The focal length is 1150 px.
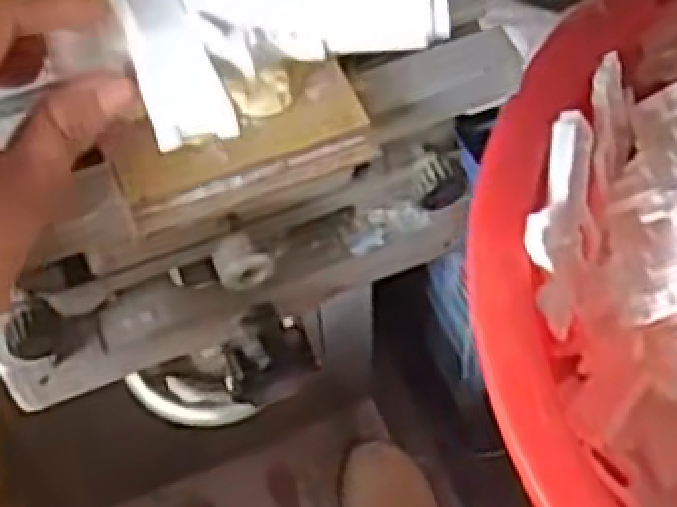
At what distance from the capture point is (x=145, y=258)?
43.1 cm

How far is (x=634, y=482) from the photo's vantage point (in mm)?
747

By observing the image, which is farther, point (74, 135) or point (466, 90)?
point (466, 90)

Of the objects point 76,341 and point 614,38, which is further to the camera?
point 614,38

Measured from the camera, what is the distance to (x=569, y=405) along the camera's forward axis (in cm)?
75.7

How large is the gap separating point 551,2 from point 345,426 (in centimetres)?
53.1

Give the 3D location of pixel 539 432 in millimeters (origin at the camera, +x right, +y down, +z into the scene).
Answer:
(107, 96, 629)

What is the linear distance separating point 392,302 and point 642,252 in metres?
0.464

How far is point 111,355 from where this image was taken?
1.444ft

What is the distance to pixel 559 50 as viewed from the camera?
0.734 metres

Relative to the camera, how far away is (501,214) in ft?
2.230

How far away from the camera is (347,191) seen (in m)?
0.450

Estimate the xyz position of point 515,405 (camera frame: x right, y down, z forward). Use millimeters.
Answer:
(95, 82, 634)

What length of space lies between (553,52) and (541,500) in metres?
0.283

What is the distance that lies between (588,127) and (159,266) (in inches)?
14.90

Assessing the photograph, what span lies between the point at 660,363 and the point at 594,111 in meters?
0.165

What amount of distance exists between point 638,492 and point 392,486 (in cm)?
35.7

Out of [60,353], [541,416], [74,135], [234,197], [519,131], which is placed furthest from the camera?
[519,131]

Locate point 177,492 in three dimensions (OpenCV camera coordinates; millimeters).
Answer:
(-158, 233, 1131)

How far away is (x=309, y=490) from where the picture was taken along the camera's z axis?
1.146 metres

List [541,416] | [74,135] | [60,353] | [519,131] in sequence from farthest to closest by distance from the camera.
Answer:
[519,131] → [541,416] → [60,353] → [74,135]

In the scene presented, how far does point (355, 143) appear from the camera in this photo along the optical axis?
0.395 m
